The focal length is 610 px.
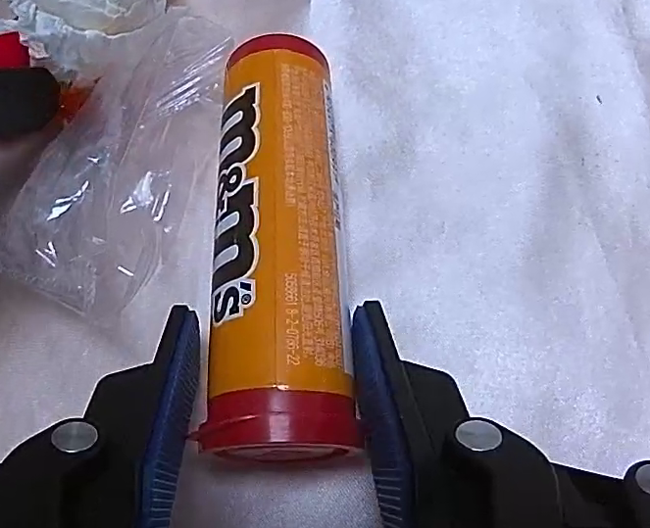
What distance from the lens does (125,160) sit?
0.159m

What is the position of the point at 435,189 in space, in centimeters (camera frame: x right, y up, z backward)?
(2.7, 1.8, -14.6)

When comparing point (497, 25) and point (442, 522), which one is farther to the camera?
point (497, 25)

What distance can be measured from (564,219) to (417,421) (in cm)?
7.5

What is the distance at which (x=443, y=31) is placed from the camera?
16.8cm

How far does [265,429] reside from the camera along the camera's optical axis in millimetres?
98

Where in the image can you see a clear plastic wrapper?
[105, 201]

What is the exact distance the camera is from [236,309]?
10.9 centimetres

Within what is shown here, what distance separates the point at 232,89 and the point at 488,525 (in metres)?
0.109

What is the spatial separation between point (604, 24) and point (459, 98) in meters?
0.059

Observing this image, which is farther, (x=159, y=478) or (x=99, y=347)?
(x=99, y=347)

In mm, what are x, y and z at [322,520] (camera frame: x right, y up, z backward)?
(0, -52, -115)

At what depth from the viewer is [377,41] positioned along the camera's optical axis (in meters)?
0.169

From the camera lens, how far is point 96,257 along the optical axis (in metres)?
0.147

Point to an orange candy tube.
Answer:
[281, 220]

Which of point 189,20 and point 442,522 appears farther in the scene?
point 189,20

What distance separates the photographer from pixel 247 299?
109mm

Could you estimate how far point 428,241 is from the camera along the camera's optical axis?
140mm

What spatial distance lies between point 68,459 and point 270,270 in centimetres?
5.2
